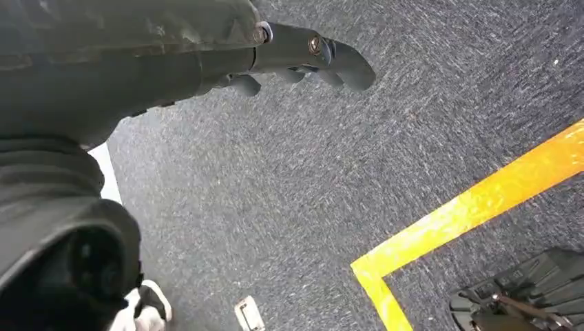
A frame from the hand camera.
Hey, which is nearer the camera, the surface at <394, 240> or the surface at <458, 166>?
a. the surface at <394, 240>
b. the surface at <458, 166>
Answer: b
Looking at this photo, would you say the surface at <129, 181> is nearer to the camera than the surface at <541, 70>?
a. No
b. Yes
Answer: a
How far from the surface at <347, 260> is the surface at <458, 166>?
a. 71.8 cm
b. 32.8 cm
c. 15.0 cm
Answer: b
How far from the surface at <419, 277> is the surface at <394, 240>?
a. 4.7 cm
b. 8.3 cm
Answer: b
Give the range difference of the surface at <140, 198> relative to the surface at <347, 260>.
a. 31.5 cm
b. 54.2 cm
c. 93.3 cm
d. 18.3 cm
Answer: c
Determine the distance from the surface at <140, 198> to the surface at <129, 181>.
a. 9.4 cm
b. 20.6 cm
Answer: b
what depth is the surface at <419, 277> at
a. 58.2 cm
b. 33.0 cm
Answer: a
